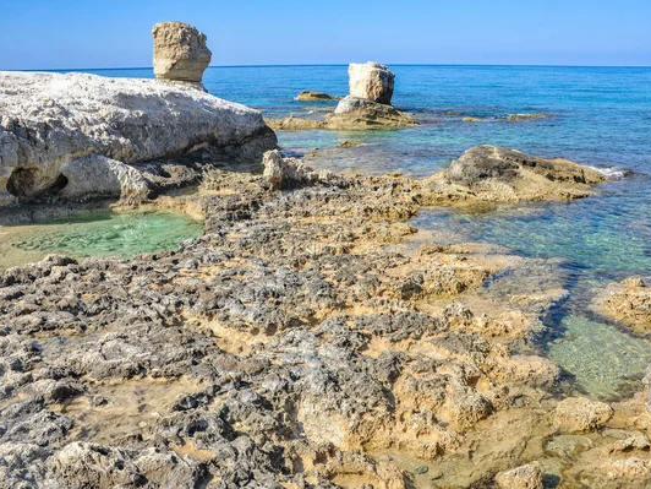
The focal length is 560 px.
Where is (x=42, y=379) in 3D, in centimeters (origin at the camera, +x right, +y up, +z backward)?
(-327, -155, -655)

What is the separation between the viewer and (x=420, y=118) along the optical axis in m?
40.9

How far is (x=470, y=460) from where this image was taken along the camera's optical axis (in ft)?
18.9

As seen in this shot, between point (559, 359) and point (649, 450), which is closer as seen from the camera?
point (649, 450)

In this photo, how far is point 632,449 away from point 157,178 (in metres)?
14.5

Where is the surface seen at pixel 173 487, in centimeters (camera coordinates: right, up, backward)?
(-131, -208, -484)

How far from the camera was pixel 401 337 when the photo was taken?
26.3 feet

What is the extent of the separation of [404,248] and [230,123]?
11769 millimetres

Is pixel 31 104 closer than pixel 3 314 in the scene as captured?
No

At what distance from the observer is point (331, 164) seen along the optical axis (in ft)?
73.6

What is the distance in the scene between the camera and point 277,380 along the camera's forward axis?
6.72 metres

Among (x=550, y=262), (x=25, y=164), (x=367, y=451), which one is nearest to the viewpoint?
(x=367, y=451)

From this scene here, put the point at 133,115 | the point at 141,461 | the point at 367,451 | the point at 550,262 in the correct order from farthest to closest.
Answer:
the point at 133,115 → the point at 550,262 → the point at 367,451 → the point at 141,461

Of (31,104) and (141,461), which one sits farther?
(31,104)

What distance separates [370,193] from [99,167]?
25.3 feet

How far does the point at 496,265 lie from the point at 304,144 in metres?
19.1

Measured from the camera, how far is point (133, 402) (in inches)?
248

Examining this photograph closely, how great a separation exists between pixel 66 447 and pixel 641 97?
68.7m

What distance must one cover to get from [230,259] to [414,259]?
3.64m

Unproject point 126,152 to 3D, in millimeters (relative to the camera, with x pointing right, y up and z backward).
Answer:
(-5980, 2762, -17010)

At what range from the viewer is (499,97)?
208 ft

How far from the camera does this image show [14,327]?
7993mm

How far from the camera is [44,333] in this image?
795 cm
